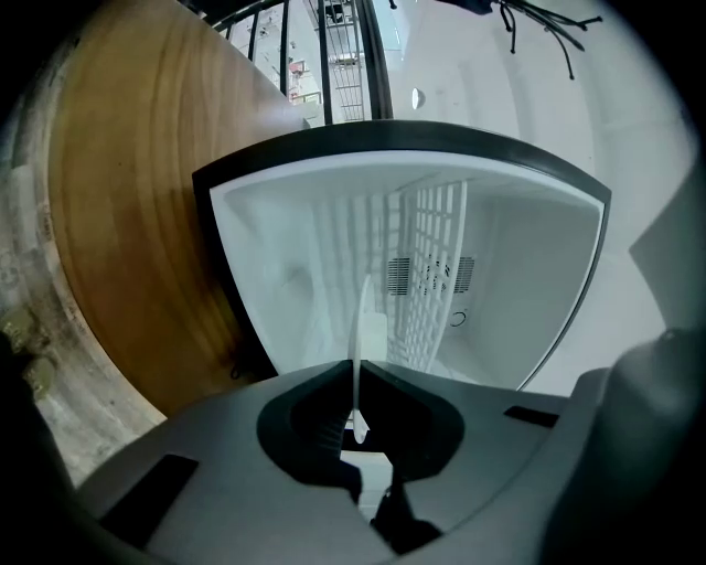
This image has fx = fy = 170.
Depth comparison between point <233, 272> and the open fridge seen at <408, 255>: which is farther?
=> open fridge seen at <408, 255>
So which is further, point <496, 317> or point <244, 316>?
=> point <496, 317>
How far back from the lens is point <301, 318> (cm)? No need to be exact.
=> 27
